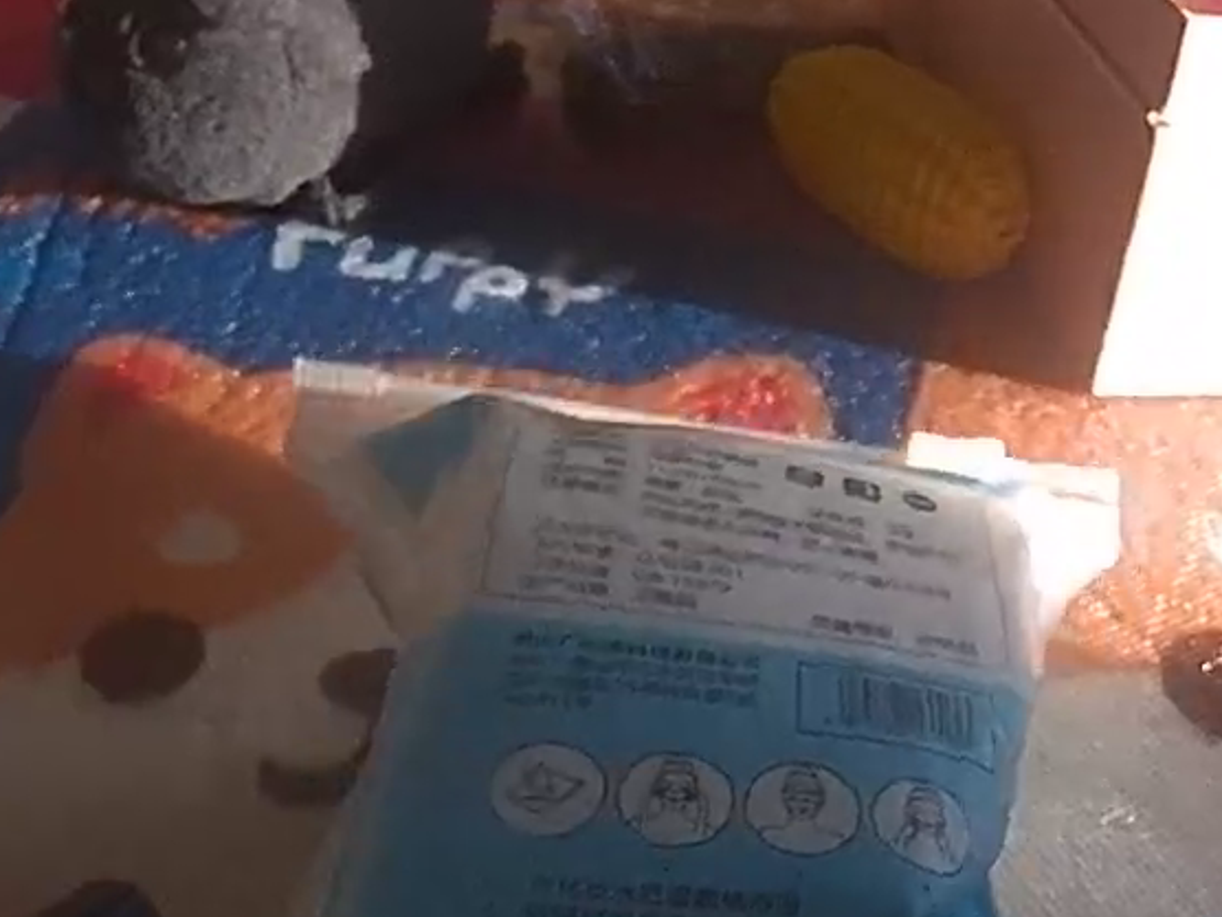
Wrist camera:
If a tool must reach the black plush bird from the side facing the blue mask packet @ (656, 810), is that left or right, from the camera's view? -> Right.
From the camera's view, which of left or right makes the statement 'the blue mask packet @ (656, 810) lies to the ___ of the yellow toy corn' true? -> Left.
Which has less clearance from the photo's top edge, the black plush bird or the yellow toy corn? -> The black plush bird.
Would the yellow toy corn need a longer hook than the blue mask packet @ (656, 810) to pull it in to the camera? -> Yes.
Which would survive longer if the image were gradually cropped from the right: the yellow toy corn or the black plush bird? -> The black plush bird.
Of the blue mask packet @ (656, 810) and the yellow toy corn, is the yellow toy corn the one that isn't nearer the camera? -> Yes.
